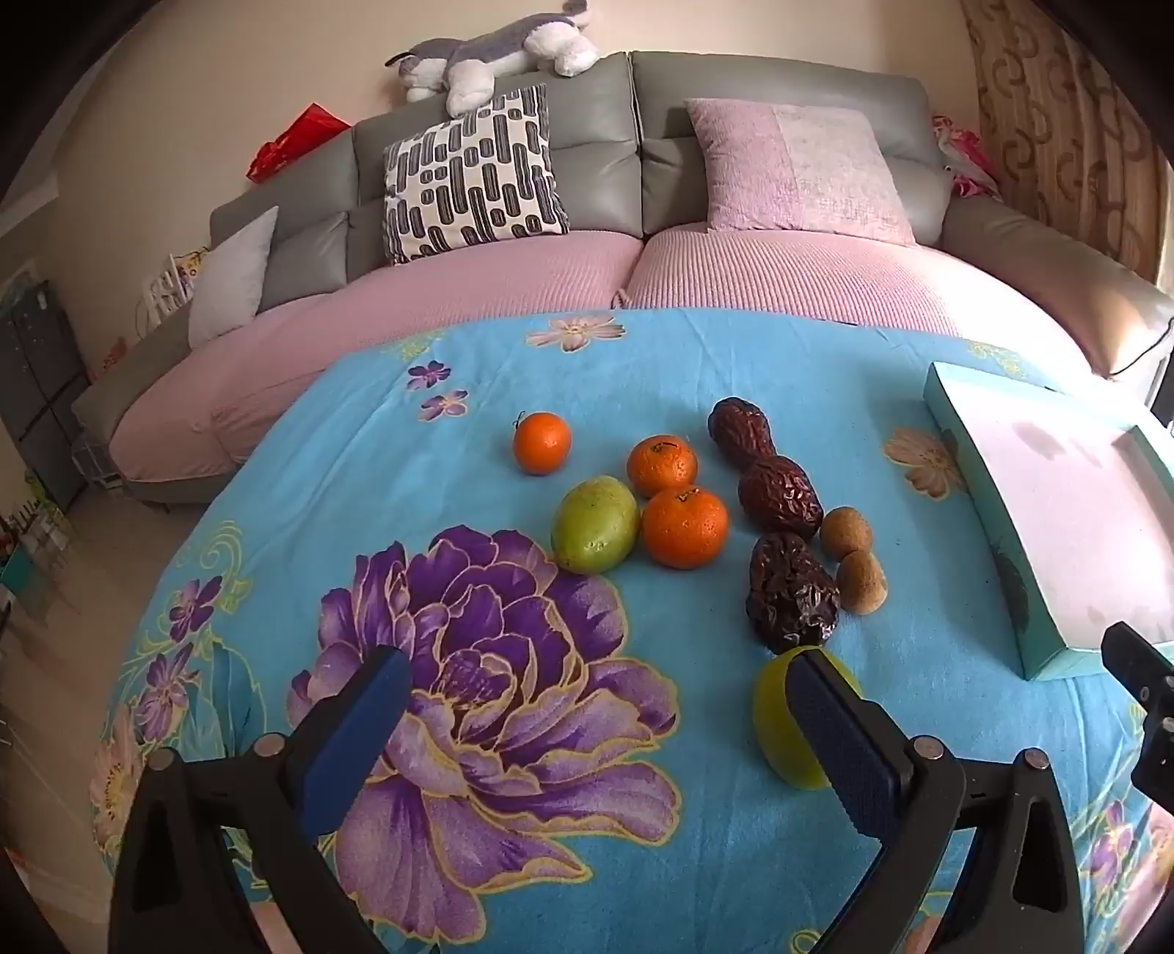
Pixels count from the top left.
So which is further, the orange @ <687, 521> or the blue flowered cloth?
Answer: Probably the orange.
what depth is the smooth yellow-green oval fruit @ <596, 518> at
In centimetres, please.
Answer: 19.2 cm or so.
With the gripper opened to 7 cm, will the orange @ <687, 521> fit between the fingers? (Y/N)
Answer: Y
